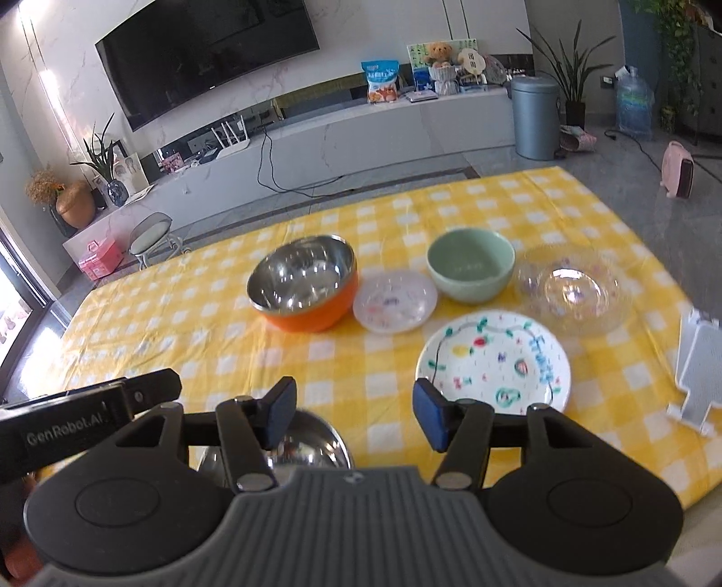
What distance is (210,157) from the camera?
154.4 centimetres

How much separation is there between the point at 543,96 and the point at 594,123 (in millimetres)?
794

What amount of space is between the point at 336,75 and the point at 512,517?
6.047ft

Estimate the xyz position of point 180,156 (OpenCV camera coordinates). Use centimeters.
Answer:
(-104.2, -88.8, 168.8)

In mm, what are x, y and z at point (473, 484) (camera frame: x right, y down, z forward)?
(22, 34, 55)

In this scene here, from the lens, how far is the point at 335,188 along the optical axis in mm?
1509

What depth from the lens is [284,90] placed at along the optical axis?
148.2 centimetres

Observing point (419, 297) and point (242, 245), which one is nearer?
point (419, 297)

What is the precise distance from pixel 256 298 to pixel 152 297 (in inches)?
12.83

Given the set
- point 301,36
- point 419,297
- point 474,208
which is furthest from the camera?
point 301,36

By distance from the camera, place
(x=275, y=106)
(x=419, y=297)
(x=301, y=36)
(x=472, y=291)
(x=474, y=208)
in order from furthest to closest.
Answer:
(x=275, y=106)
(x=301, y=36)
(x=474, y=208)
(x=419, y=297)
(x=472, y=291)

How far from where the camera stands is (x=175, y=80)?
1300mm

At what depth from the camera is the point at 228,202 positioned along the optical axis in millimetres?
1662

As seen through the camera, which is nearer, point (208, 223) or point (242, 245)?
point (242, 245)

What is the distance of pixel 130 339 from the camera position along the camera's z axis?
46.8cm

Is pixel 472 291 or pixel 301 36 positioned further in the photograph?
pixel 301 36

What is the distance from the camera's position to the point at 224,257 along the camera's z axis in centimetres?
55.5

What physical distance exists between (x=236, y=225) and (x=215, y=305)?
3.899ft

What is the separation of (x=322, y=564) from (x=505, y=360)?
0.926ft

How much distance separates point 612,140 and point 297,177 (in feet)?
5.860

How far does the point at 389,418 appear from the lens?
0.282 meters

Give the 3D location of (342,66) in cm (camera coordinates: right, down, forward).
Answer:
(-6.4, -120.2, 139.7)

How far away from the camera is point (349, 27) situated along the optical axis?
1243 mm
